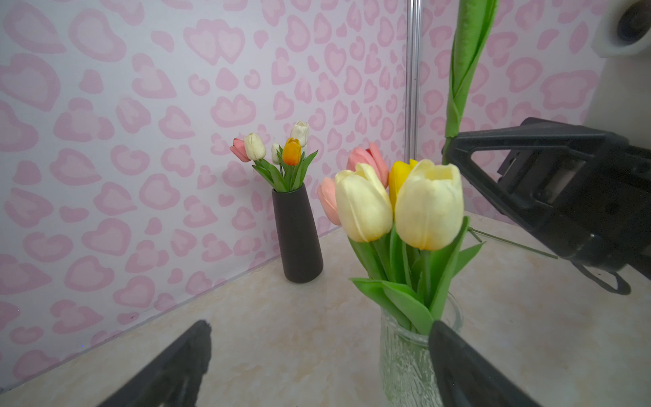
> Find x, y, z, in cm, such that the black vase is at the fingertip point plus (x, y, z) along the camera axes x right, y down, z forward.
(-3.2, 5.9, 40.9)
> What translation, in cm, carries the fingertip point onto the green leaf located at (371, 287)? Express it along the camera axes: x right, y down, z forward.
(3.7, 0.1, 5.5)
